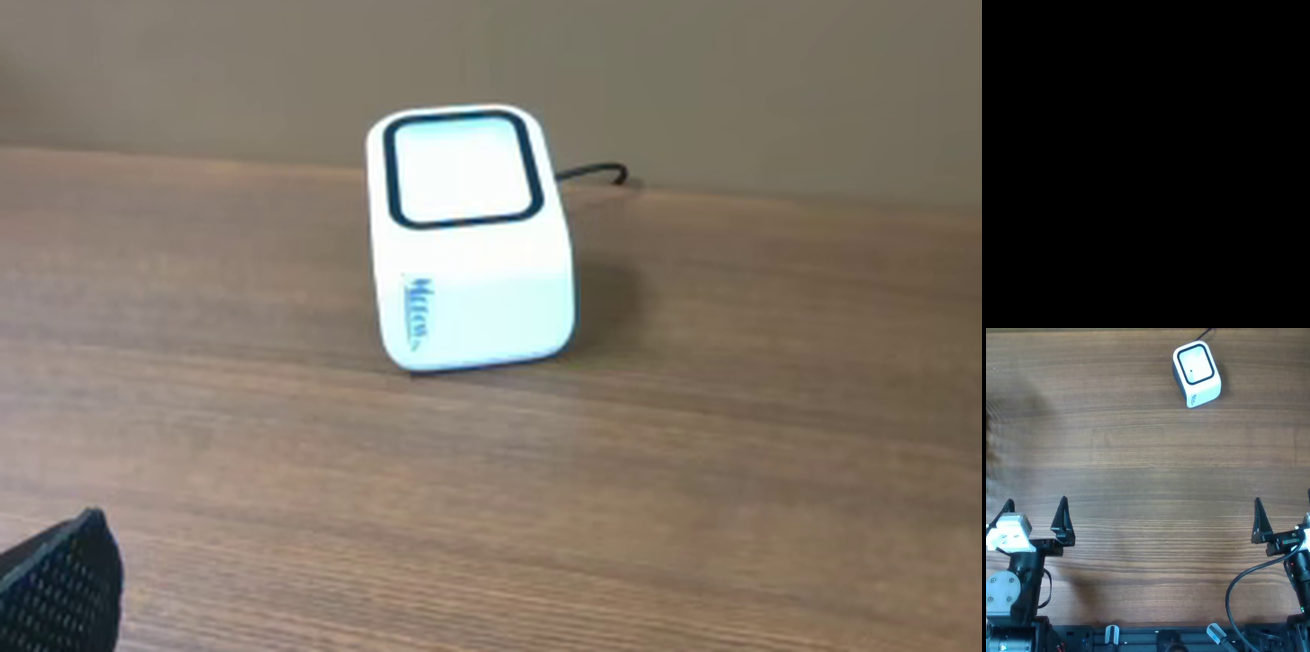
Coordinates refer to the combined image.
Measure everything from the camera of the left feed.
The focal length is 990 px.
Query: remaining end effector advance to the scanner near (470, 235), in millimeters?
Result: roughly 328 millimeters
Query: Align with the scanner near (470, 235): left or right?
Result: left
